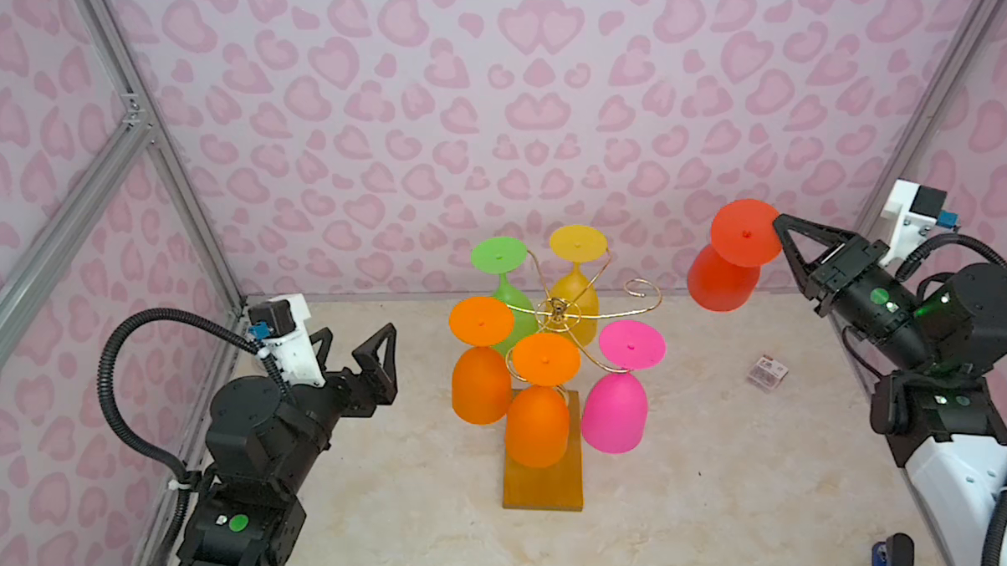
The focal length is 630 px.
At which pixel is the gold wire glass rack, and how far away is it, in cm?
(524, 488), 94.7 cm
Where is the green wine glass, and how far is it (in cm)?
(503, 256), 82.3 cm
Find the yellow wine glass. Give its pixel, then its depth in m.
(571, 301), 0.787 m
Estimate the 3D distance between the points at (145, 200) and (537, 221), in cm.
64.4
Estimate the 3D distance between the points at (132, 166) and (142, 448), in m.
0.577
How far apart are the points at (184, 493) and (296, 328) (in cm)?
17.8
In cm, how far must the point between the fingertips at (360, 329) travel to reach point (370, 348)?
9.0
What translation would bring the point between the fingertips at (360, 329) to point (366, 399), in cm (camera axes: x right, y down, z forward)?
2.1, 7.3, -6.4
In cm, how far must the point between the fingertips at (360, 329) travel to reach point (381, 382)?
10.0
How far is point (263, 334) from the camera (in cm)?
56.9
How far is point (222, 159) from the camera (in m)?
1.028
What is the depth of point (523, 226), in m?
1.143
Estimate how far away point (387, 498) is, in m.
0.963
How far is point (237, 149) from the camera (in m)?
1.022
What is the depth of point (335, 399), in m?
0.618
